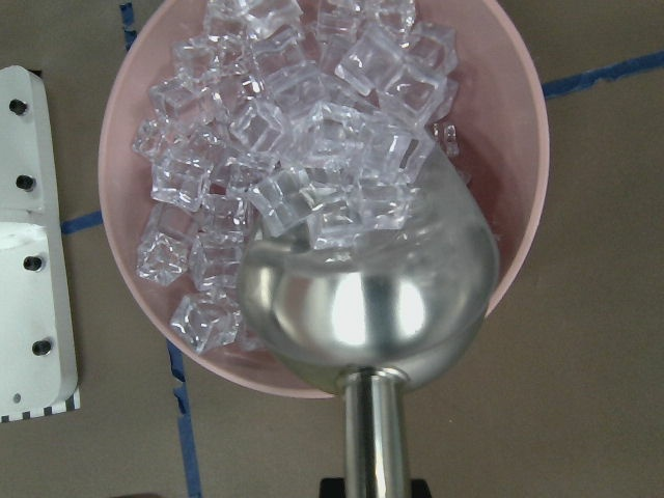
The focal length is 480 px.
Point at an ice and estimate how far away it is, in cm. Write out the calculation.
Position in the image: (209, 322)
Edges: (184, 296), (231, 342)
Span in the image = √((231 − 184)² + (342 − 296)²) = 66 px
True span ≈ 3.3 cm
Depth = focal length × true span ÷ span in the image = 480 × 3.3 ÷ 66 = 24.0 cm
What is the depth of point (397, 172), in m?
0.171
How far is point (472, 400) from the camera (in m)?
0.273
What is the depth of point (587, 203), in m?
0.267
